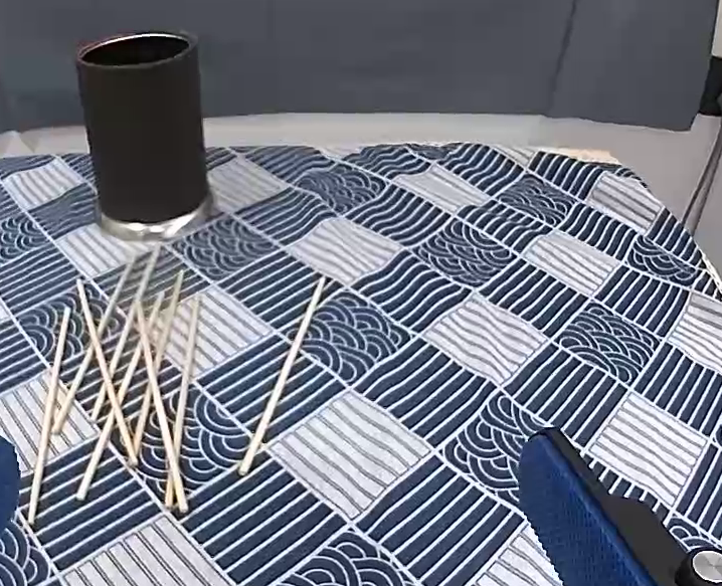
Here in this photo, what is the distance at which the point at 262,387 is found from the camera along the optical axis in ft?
1.35

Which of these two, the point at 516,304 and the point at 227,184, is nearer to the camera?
the point at 516,304

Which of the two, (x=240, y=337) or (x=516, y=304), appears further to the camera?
(x=516, y=304)

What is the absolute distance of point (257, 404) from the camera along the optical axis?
400 mm

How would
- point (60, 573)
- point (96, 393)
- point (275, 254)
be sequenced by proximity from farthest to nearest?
point (275, 254), point (96, 393), point (60, 573)

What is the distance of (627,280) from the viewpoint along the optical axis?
527mm

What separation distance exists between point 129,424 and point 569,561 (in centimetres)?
33.7

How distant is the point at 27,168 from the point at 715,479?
0.73 metres

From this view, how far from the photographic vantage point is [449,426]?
39.7 cm

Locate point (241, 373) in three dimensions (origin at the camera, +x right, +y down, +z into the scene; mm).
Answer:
(-82, 56, 421)

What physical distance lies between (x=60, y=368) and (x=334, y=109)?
1.516 ft

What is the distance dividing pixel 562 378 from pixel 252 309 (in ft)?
0.78

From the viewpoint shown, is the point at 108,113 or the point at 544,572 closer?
the point at 544,572

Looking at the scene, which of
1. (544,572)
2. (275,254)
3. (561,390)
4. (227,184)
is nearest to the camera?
(544,572)

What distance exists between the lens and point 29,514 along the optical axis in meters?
0.31

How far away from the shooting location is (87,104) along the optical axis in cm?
46.4

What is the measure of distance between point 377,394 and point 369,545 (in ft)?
0.37

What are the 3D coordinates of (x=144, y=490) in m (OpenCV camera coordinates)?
(-0.125, 0.119, 0.339)

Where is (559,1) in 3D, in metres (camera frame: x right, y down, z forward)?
(0.252, -0.343, 0.663)

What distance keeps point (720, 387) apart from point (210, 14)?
2.053ft

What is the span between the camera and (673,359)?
455 millimetres

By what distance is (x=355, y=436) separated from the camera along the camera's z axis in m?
0.39

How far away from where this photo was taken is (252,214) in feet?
1.87
